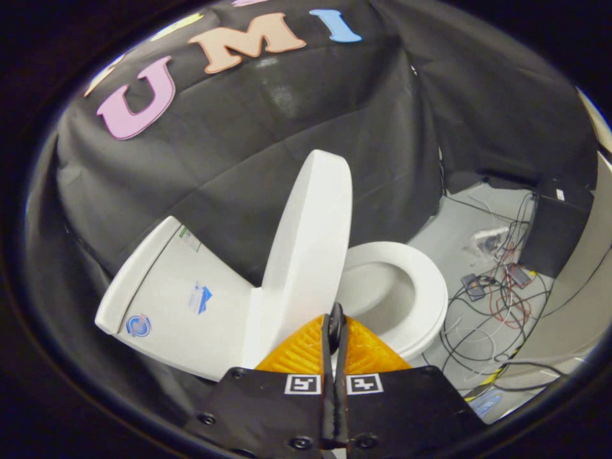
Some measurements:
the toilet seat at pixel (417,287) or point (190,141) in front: toilet seat at pixel (417,287)
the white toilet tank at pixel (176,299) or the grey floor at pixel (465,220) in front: white toilet tank
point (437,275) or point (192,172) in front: point (437,275)
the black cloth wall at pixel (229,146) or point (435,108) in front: black cloth wall at pixel (229,146)
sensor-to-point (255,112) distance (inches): 21.3
